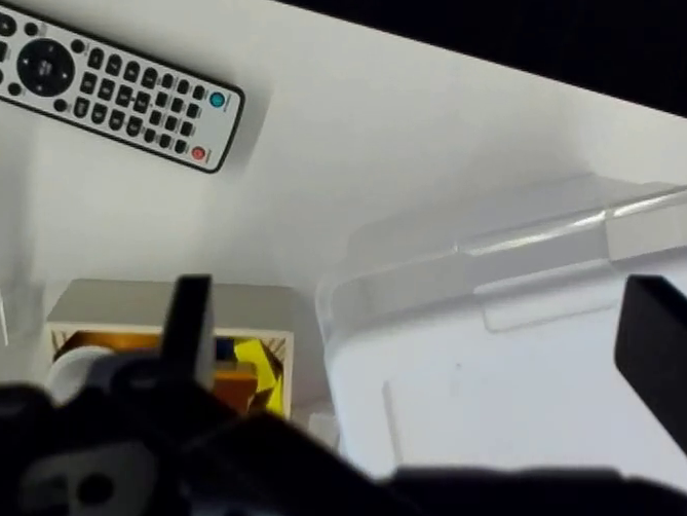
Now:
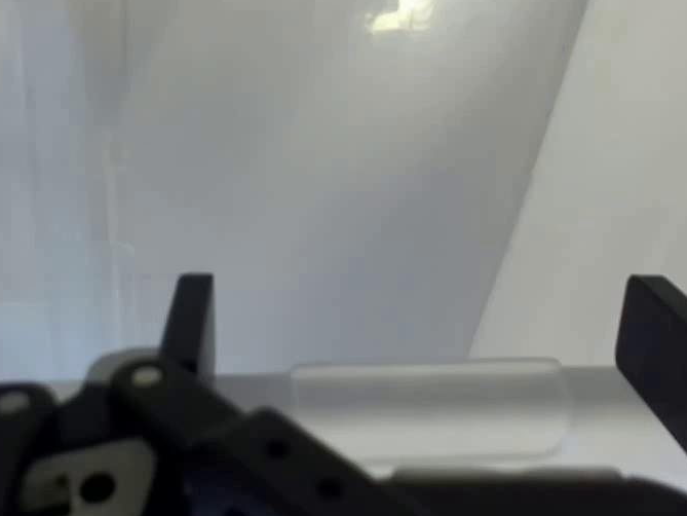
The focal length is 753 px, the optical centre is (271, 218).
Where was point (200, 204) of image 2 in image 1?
hidden
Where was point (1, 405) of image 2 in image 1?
on the gripper
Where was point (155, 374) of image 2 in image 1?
on the gripper
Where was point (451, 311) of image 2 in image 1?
out of view
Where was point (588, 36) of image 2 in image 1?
hidden
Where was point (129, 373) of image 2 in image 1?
on the gripper
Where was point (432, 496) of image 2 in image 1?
on the gripper
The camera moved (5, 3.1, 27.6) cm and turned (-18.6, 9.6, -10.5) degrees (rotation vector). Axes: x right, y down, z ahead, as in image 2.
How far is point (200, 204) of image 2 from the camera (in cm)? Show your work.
In image 1: hidden, so can't triangulate
Estimated depth ~ 26.7 cm
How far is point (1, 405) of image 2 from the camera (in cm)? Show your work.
In image 1: it moves with the camera, so can't triangulate
Estimated depth ~ 10.5 cm
